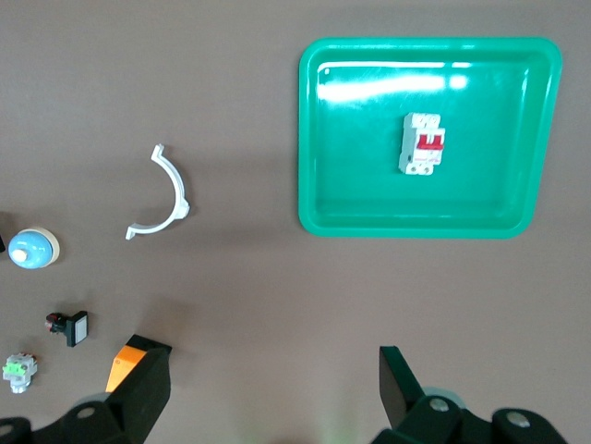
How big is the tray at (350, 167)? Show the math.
Physical size ~ 33.4 cm
Edges: (298, 137), (548, 137)
Apparent size = 548 - 298 = 250 px
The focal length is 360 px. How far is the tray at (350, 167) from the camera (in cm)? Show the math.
Depth = focal length * physical size / apparent size = 360 * 33.4 / 250 = 48.1 cm
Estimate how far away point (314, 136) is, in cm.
50.0
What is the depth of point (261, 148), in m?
0.514
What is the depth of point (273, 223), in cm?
54.5
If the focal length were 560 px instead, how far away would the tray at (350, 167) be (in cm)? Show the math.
Depth = focal length * physical size / apparent size = 560 * 33.4 / 250 = 74.8 cm
